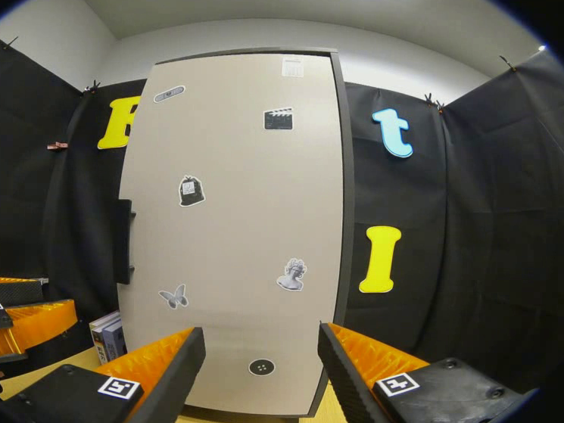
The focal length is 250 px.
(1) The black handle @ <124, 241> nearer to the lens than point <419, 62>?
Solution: yes
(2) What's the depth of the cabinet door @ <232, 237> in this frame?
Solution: Roughly 32 cm from the viewpoint.
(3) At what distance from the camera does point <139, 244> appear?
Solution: Roughly 32 cm from the viewpoint.
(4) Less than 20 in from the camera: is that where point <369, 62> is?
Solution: no
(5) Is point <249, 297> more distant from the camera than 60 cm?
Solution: no
